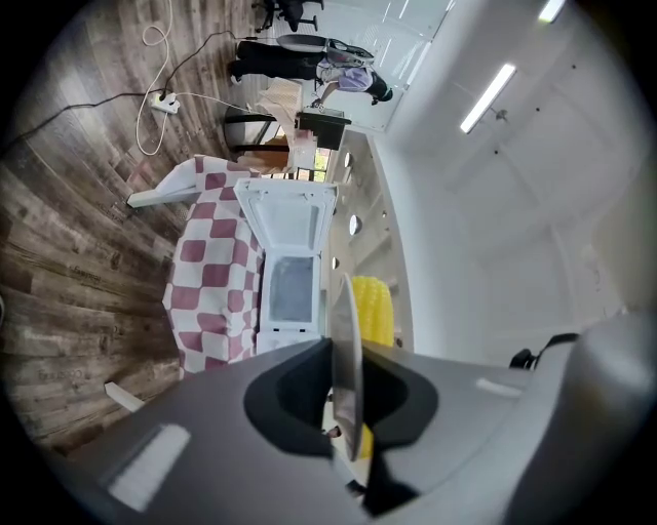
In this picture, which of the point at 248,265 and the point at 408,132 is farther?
the point at 408,132

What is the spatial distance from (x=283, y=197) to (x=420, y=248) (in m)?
2.076

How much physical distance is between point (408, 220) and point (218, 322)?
234.2 centimetres

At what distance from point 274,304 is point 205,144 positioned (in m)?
1.459

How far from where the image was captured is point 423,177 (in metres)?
2.555

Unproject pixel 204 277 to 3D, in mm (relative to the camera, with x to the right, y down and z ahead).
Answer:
(-357, 41, 365)

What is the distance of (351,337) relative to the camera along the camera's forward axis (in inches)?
3.48

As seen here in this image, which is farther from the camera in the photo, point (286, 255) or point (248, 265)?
point (286, 255)

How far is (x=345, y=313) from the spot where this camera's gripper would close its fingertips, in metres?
0.023

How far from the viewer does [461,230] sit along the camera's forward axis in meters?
2.289

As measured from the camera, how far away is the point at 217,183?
457 mm

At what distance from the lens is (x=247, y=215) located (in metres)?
0.400

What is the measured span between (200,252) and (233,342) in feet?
0.910

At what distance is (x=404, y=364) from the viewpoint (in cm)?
6.3

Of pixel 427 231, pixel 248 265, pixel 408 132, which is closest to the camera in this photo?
pixel 248 265

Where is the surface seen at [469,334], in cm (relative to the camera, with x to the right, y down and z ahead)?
(201.7, 105.6, 170.0)

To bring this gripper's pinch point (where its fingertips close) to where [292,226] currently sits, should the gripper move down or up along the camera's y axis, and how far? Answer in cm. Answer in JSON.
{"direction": "up", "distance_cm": 17.2}

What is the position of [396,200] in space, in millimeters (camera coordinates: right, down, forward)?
(981, -945, 2146)

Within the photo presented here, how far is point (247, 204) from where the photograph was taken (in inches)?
14.10

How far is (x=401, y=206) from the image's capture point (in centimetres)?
212.7

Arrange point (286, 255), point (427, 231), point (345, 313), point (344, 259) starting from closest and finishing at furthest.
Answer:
point (345, 313), point (286, 255), point (427, 231), point (344, 259)

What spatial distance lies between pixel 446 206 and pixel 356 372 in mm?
3328

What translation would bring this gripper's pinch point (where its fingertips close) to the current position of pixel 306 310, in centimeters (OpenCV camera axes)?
(-11.2, 14.2, 50.8)

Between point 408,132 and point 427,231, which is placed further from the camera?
point 408,132

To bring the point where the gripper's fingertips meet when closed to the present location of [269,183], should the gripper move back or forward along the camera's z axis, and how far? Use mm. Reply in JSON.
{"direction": "forward", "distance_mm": 212}

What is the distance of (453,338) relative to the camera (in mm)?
1640

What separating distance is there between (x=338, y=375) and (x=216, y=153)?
184.3cm
